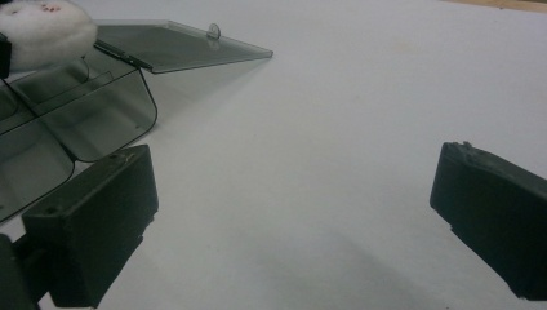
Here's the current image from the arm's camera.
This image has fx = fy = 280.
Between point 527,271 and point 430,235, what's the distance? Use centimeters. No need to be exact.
7 centimeters.
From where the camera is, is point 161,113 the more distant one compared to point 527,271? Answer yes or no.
Yes.
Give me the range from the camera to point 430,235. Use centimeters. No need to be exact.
13 centimeters.
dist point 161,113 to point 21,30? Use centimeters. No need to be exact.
9 centimeters.
